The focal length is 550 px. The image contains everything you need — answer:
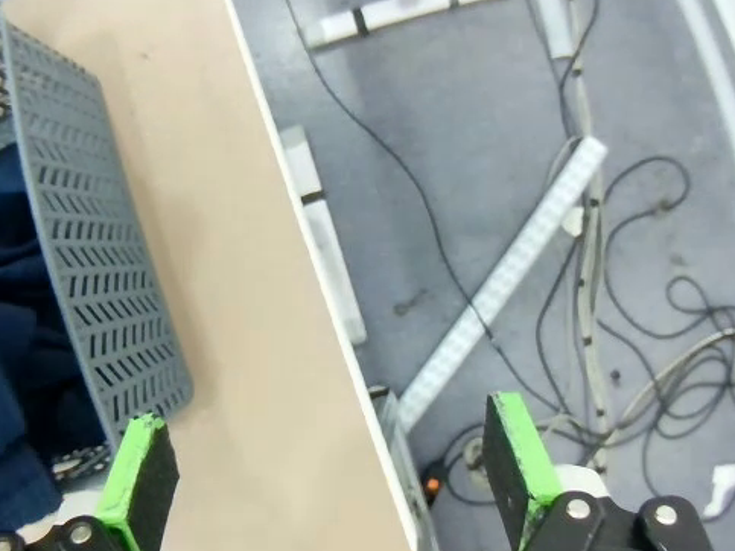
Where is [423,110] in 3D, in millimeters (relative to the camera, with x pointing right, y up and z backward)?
(133, 384, -1251)

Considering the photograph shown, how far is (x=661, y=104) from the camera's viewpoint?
1175 millimetres

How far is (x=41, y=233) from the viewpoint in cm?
25.7

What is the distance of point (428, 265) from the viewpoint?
1.272 meters

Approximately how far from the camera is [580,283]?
4.009 ft

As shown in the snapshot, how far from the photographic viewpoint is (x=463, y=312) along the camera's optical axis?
126.5 centimetres

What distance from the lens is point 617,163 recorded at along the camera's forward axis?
47.14 inches

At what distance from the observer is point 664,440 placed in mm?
1200

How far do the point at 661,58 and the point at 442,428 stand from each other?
1060 mm

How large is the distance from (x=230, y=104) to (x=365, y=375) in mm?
1002

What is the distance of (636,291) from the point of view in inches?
47.39

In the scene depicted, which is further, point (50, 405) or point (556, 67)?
point (556, 67)

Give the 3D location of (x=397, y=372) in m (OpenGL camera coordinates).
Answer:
(0.073, -0.227, -1.294)

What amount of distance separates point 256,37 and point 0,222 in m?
1.144

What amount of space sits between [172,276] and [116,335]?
0.090 m

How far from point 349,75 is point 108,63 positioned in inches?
37.42

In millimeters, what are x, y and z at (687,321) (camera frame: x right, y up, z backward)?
(773, -105, -1186)

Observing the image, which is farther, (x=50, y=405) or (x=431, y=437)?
(x=431, y=437)

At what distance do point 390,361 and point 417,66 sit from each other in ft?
2.295

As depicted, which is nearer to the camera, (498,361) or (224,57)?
(224,57)

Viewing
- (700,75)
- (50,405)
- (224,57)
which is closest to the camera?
(50,405)

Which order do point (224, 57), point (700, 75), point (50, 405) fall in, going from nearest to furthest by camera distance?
point (50, 405)
point (224, 57)
point (700, 75)

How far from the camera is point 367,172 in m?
1.275
